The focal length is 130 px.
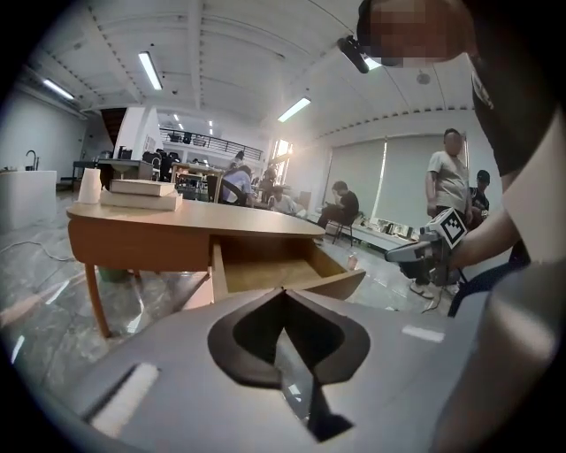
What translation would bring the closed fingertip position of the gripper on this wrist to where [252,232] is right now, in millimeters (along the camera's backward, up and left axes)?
(-220, 33, 83)

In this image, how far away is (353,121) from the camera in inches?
105.70

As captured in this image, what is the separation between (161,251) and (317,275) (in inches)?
17.18

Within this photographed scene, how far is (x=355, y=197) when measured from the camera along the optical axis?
216.7cm

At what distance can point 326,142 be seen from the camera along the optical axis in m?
3.856

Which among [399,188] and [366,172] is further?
[366,172]

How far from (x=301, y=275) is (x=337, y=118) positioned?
13.065 feet

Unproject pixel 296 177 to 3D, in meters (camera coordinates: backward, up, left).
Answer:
(-5.168, 1.876, -0.574)

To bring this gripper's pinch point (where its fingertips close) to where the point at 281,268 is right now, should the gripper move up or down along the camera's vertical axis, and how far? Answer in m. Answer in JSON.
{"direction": "down", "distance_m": 0.082}

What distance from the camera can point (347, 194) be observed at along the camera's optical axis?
2.187 meters

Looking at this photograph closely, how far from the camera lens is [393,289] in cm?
100.0

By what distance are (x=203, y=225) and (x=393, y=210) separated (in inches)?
129.81

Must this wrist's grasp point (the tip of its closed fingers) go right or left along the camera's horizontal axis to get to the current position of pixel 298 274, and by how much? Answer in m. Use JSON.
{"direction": "right", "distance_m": 0.041}

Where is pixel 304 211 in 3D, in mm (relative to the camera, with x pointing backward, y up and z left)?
(-3246, 322, -549)

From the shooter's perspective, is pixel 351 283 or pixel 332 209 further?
pixel 332 209

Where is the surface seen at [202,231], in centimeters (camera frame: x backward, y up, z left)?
(-27.3, -1.6, 17.8)

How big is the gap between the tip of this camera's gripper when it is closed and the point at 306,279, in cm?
29.7

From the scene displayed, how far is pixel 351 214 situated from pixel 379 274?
45.63 inches

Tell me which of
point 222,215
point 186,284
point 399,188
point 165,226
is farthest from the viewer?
point 399,188

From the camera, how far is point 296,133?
4.120 m

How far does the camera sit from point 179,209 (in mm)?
379

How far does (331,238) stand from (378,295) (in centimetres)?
188.5

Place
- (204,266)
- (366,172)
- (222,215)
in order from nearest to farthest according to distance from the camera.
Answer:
1. (204,266)
2. (222,215)
3. (366,172)

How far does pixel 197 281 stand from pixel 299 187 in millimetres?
4818

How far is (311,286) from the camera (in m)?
0.232

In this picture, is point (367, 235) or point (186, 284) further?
point (367, 235)

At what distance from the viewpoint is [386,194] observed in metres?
2.483
